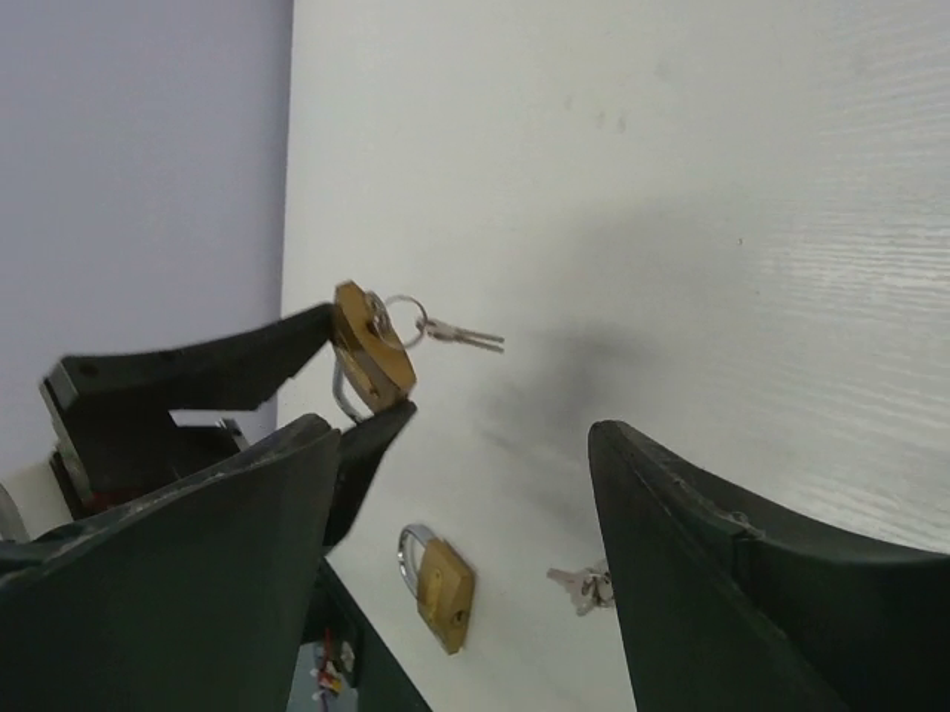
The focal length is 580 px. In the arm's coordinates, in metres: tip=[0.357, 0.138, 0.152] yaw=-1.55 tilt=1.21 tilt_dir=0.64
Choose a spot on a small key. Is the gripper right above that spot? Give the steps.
Small key: pixel (493, 344)
Where the gripper would land: (776, 399)
Offset right in the picture ≈ -0.195 m
Offset up in the picture ≈ 0.023 m
Picture right, in the arm's axes = (cos(yaw), sin(yaw)) = (cos(-1.55), sin(-1.55)) = (0.021, -1.000)
Picture up, in the arm's axes = (-sin(yaw), cos(yaw)) = (1.000, 0.021)
Move = offset right * picture right + offset up * picture up = -0.195 * (0.021, -1.000) + 0.023 * (1.000, 0.021) = (0.019, 0.195) m
Target = tip + move = (0.357, 0.138) + (0.019, 0.195) = (0.376, 0.333) m
Distance to move = sqrt(0.019^2 + 0.195^2) = 0.196 m
Lined up (within 0.02 m)? 0.196 >= 0.02, so no
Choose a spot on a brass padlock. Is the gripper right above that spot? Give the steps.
Brass padlock: pixel (443, 582)
Where the gripper would land: (776, 399)
Offset right in the picture ≈ -0.236 m
Offset up in the picture ≈ -0.148 m
Picture right, in the arm's axes = (cos(yaw), sin(yaw)) = (cos(-1.55), sin(-1.55)) = (0.021, -1.000)
Picture up, in the arm's axes = (-sin(yaw), cos(yaw)) = (1.000, 0.021)
Move = offset right * picture right + offset up * picture up = -0.236 * (0.021, -1.000) + (-0.148) * (1.000, 0.021) = (-0.153, 0.233) m
Target = tip + move = (0.357, 0.138) + (-0.153, 0.233) = (0.204, 0.371) m
Distance to move = sqrt((-0.153)^2 + 0.233^2) = 0.279 m
Lined up (within 0.02 m)? 0.279 >= 0.02, so no
